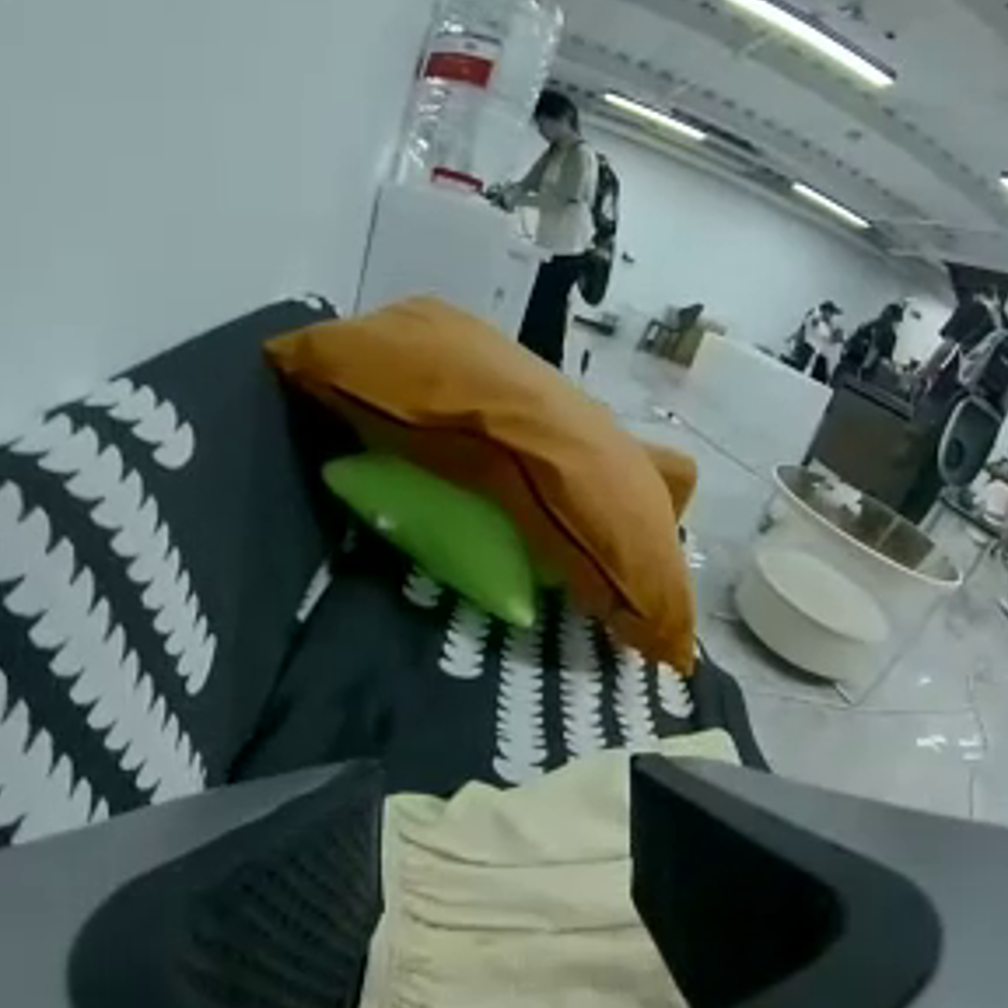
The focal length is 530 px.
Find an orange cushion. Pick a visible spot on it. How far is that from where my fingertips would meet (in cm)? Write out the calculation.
Where the fingertips would meet: pixel (535, 748), depth ≈ 11.0 cm
Orange cushion: pixel (435, 390), depth ≈ 48.2 cm
Forward = object depth - fingertip depth = 48.2 - 11.0 = 37.2 cm
Right of the fingertips ≈ -6.6 cm
Down from the fingertips ≈ -15.9 cm
Total distance = √(forward² + right² + down²) = √(37.2² + (-6.6)² + (-15.9)²) = 41.0 cm
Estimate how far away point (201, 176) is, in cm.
34.1
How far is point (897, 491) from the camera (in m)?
2.77
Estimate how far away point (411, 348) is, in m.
0.50
